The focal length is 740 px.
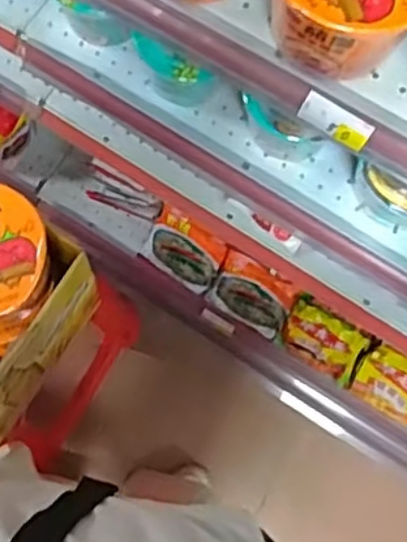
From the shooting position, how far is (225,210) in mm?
1078

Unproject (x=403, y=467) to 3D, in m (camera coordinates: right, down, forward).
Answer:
(0.341, 0.334, 1.345)

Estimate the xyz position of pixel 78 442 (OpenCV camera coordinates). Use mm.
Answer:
(-234, 319, 1406)

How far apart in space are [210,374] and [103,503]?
2.809ft

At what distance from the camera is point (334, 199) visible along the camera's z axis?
2.924 ft

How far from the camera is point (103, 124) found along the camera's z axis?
1.105 m

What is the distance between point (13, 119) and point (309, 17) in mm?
761

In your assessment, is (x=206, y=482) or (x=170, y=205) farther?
(x=206, y=482)

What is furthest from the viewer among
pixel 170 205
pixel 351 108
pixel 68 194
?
pixel 68 194

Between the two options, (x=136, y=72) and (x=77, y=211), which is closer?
(x=136, y=72)

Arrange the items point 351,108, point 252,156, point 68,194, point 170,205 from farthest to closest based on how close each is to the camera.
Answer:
point 68,194 > point 170,205 > point 252,156 > point 351,108

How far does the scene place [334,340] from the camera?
3.944 feet

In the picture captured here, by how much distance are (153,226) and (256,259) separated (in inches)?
8.21

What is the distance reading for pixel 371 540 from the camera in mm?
1328

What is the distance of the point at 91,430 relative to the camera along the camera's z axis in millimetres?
1412

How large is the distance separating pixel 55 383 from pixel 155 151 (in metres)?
0.440

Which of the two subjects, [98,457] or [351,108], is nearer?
[351,108]

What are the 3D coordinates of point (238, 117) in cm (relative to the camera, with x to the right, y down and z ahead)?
(4.2, -18.7, 89.9)

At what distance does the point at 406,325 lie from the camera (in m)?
1.069

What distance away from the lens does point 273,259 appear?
3.864 feet

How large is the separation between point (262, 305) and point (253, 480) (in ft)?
1.200

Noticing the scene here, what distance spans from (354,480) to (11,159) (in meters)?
0.829

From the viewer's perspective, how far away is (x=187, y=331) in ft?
4.711
